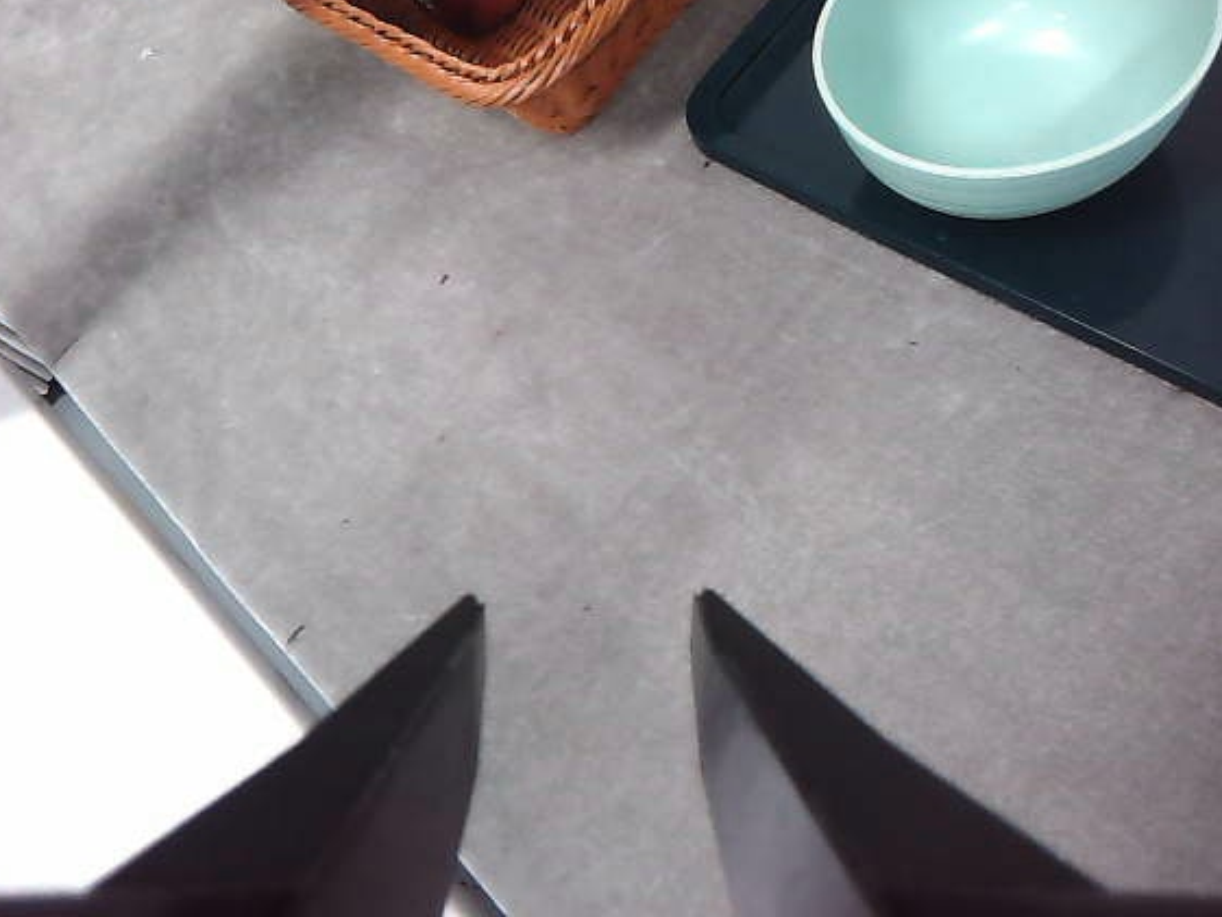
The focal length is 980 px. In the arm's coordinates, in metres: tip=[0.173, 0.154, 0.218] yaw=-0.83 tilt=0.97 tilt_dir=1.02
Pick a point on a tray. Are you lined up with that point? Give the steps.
Tray: at (1149, 269)
Going straight down, the gripper lands at: (845, 832)
Gap right in the image ~ 0.119 m
Gap up in the image ~ 0.160 m
Image right, in the arm's axes = (cos(yaw), sin(yaw)) = (cos(-0.83), sin(-0.83)) = (0.675, -0.738)
Image up, in the arm's axes = (-sin(yaw), cos(yaw)) = (0.738, 0.675)
Move = gap right * image right + gap up * image up = 0.119 * (0.675, -0.738) + 0.160 * (0.738, 0.675) = (0.198, 0.020) m
Target = tip + move = (0.173, 0.154) + (0.198, 0.020) = (0.371, 0.174) m
Distance to move = sqrt(0.198**2 + 0.020**2) = 0.199 m
Lined up (within 0.02 m)? 0.199 >= 0.02, so no
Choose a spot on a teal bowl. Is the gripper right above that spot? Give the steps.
Teal bowl: at (1024, 35)
Going straight down, the gripper lands at: (845, 832)
Gap right in the image ~ 0.103 m
Gap up in the image ~ 0.259 m
Image right, in the arm's axes = (cos(yaw), sin(yaw)) = (cos(-0.83), sin(-0.83)) = (0.675, -0.738)
Image up, in the arm's axes = (-sin(yaw), cos(yaw)) = (0.738, 0.675)
Move = gap right * image right + gap up * image up = 0.103 * (0.675, -0.738) + 0.259 * (0.738, 0.675) = (0.261, 0.099) m
Target = tip + move = (0.173, 0.154) + (0.261, 0.099) = (0.434, 0.253) m
Distance to move = sqrt(0.261**2 + 0.099**2) = 0.279 m
Lined up (within 0.02 m)? 0.279 >= 0.02, so no
